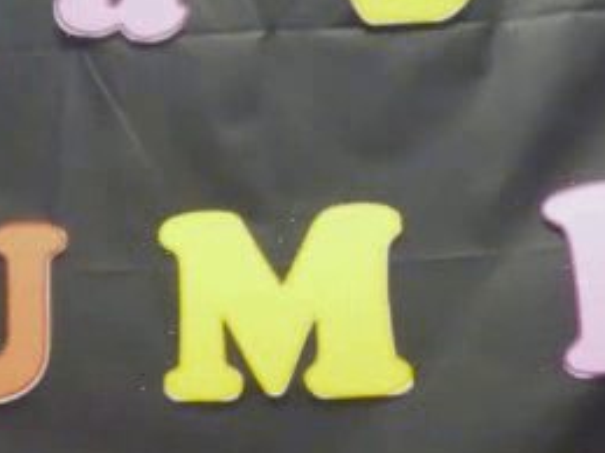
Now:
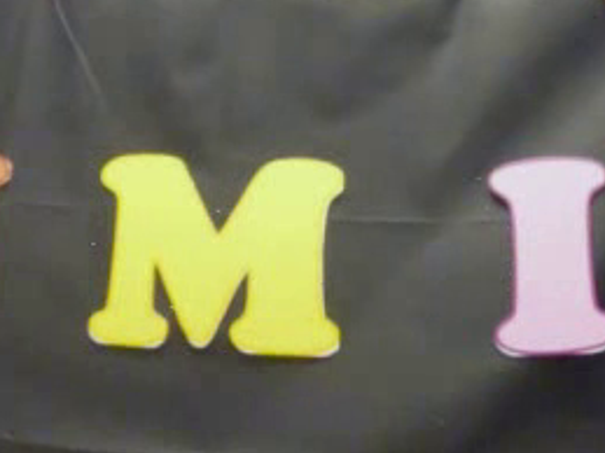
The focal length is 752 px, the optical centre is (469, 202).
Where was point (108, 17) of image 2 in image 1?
[144, 75]
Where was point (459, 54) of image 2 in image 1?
[499, 86]
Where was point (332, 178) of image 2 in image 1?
[389, 220]
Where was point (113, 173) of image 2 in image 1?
[169, 233]
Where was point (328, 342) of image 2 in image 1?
[402, 380]
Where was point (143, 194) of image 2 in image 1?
[202, 251]
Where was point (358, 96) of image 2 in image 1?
[404, 136]
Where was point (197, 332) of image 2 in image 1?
[272, 381]
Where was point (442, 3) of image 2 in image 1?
[477, 36]
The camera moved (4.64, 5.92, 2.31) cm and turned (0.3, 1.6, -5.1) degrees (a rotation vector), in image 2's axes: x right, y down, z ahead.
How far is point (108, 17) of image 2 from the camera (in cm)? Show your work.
In image 1: (144, 75)
Lens distortion: too large to triangulate
Depth by eye ≈ 101.8 cm
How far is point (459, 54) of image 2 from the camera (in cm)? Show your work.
In image 1: (499, 86)
Lens distortion: too large to triangulate
Depth by eye ≈ 107.1 cm
